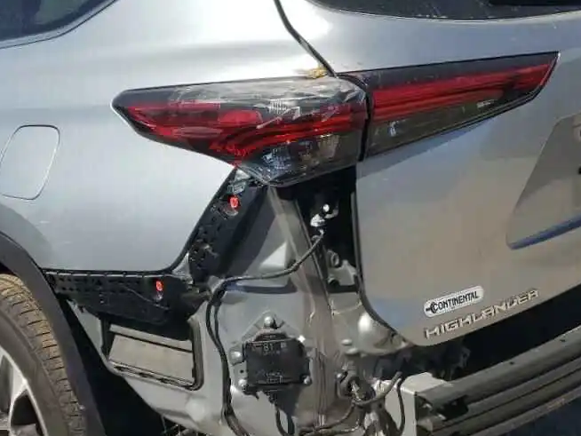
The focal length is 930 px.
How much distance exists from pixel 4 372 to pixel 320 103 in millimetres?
1339

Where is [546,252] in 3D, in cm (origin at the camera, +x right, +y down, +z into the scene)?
(62, 8, 235)

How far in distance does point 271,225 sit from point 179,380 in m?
0.45

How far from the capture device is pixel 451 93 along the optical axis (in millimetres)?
2066

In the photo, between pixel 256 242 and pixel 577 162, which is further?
pixel 577 162

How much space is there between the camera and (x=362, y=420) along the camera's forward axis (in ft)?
6.93

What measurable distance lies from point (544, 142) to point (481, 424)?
2.18ft

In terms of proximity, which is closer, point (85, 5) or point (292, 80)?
point (292, 80)

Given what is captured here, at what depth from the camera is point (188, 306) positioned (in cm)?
207

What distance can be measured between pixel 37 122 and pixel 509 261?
4.00ft

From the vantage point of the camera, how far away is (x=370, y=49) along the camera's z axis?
2.01 m

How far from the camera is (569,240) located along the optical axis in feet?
7.88

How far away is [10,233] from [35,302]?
0.20 m

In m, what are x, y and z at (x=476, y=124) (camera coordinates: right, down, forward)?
(0.41, -0.21, 2.11)

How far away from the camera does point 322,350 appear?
6.67ft

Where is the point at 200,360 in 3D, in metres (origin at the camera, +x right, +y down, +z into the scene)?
(-0.20, 0.32, 2.10)

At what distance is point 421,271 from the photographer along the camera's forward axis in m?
2.09

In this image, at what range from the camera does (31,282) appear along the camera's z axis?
7.86 feet

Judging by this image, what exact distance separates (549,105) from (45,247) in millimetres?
1260

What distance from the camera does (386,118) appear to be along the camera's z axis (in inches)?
78.5
